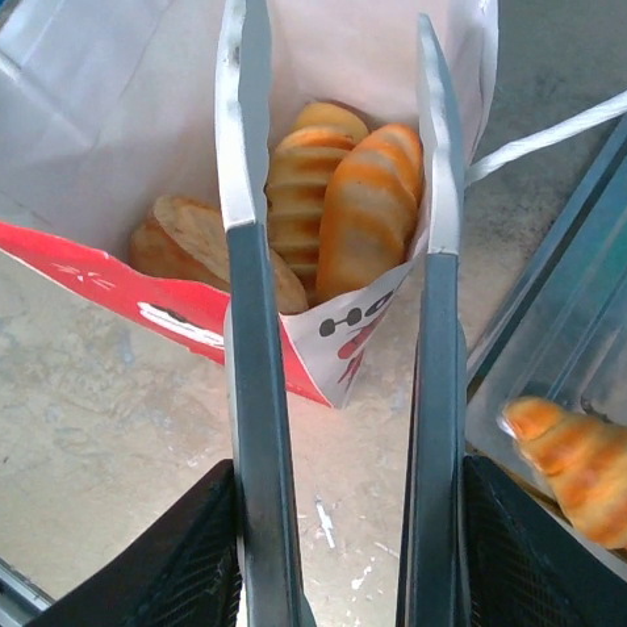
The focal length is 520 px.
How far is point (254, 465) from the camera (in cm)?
8.5
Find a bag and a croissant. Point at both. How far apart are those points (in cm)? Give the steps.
Bag: pixel (96, 126), depth ≈ 21.8 cm
Croissant: pixel (615, 479), depth ≈ 31.7 cm
Gap across the image ≈ 32.9 cm
Depth gap = 31.7 − 21.8 = 9.9 cm
Straight-line distance = √(gap across the image² + depth gap²) = √(32.9² + 9.9²) = 34.4 cm
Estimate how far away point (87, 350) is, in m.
0.425
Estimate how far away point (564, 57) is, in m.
0.445
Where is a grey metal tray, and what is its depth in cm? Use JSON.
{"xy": [603, 325], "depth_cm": 38.7}
